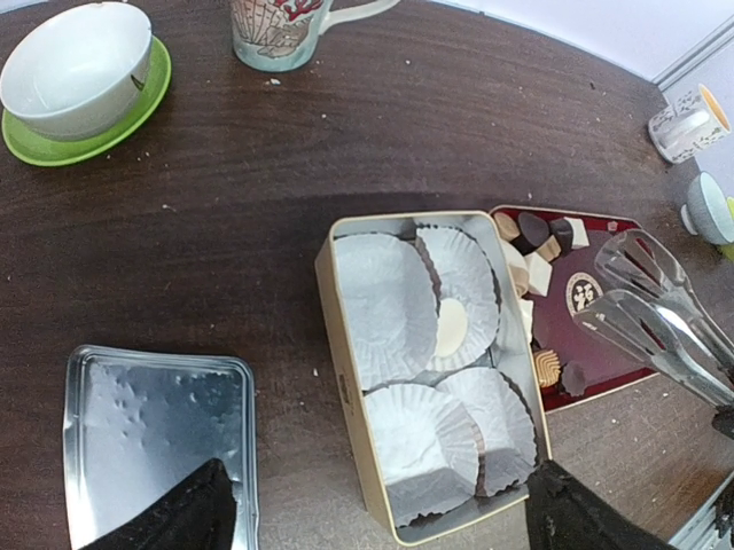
Which direction word would guide someone correctly about where the chocolate at [533, 235] is relative to the patterned mug at [276, 31], left or right?
right
If the gripper ignored the item closer to the image's top edge, which of the chocolate at [533, 235] or the patterned mug at [276, 31] would it pick?
the chocolate
The arm sets a ruler down so it separates the chocolate at [533, 235] from the patterned mug at [276, 31]. Which side of the ruler is the patterned mug at [276, 31] on in the image, right or left?
left
